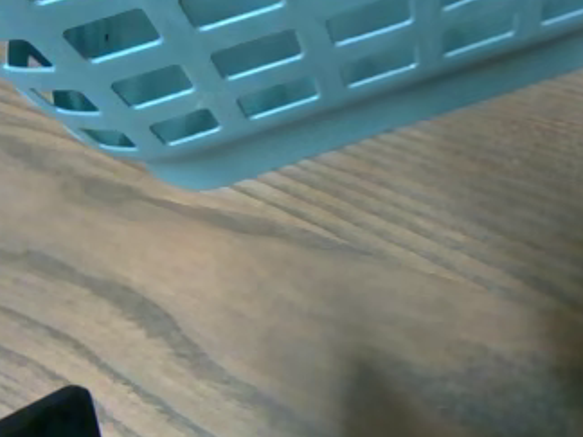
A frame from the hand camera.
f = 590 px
If I'm looking through this camera, how far away is the spot at (198, 78)?
[1] 181 millimetres [2] 321 millimetres
Answer: 1
Where along the depth axis is the spot at (26, 328), counting from the camera?
[1] 246 millimetres [2] 124 millimetres
Answer: 1
what's the real distance the spot at (344, 11) to the spot at (130, 356)
[1] 247 millimetres [2] 146 millimetres [3] 86 millimetres
Answer: 2
Depth to the spot at (224, 123), please.
[1] 204 millimetres [2] 43 millimetres [3] 446 millimetres [4] 93 millimetres
Answer: 1
Measure how far the spot at (438, 349) and the spot at (198, 78) are from each other.
[1] 80 millimetres [2] 117 millimetres
Answer: 2
Can you tell if the spot at (438, 349) is closer to the camera than the spot at (130, 356)?
[1] Yes [2] No
Answer: 1
What distance separates the spot at (515, 24) from the spot at (26, 328)?
[1] 217 millimetres [2] 640 millimetres [3] 311 millimetres [4] 446 millimetres
Answer: 1
So how far away from us is the spot at (515, 24) in this picture?
[1] 92 millimetres [2] 186 millimetres
Answer: 2
